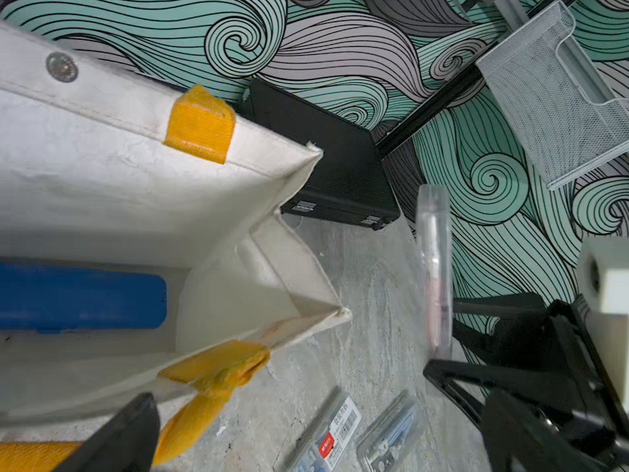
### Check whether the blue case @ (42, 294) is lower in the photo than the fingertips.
no

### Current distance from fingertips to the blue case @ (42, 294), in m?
0.28

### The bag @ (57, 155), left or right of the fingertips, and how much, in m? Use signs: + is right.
-0.14

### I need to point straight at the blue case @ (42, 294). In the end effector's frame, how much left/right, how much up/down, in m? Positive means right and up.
[-0.22, -0.09]

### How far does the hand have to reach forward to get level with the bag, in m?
0.11

